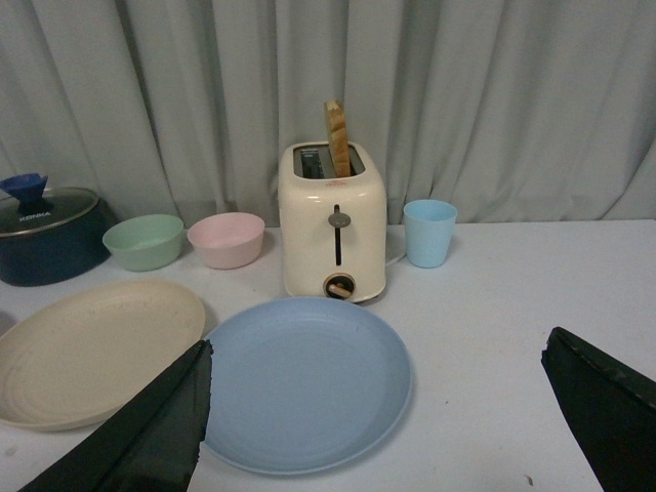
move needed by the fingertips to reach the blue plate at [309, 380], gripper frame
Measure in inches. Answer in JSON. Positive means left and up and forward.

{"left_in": 1, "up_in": -10, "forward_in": 9}

